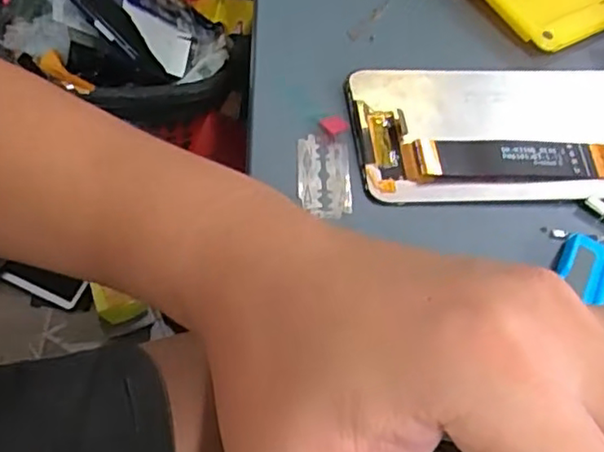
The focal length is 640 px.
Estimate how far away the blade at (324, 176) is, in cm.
26.7
